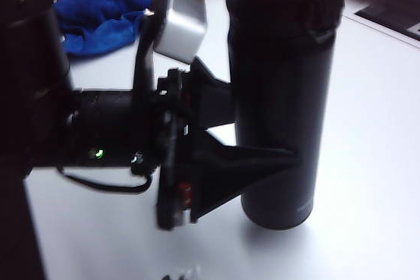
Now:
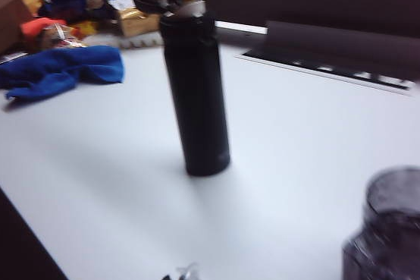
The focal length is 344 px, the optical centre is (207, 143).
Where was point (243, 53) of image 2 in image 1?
[357, 11]
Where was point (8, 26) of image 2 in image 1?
out of view
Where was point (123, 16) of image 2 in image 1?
out of view
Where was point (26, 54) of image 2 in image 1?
out of view
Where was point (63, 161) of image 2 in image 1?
hidden
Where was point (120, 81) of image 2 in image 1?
hidden
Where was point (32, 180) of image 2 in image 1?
[67, 188]
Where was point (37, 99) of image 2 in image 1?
[90, 54]
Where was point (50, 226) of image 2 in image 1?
[77, 275]
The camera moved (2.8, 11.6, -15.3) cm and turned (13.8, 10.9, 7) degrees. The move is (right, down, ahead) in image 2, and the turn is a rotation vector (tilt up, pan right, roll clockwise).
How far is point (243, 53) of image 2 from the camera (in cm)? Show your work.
In image 1: (357, 11)
Lens distortion: small
Corrected for the turn = (357, 11) rotated by (-13.8, -10.9, -7) degrees = (267, 93)
Shift in y = 93 − 53 = 40 px
Pixels from centre = 93 − 143 = -50 px
Depth = (focal length × move down − pixels from centre × move ahead) ÷ shift = (344 × 11.6 − (-50) × (-15.3)) ÷ 40 = (3990.4 − 765) ÷ 40 = 3225.4 ÷ 40 = 80.6 cm
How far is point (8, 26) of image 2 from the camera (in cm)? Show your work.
In image 1: out of view, so can't triangulate
Depth by eye ≈ 90.9 cm
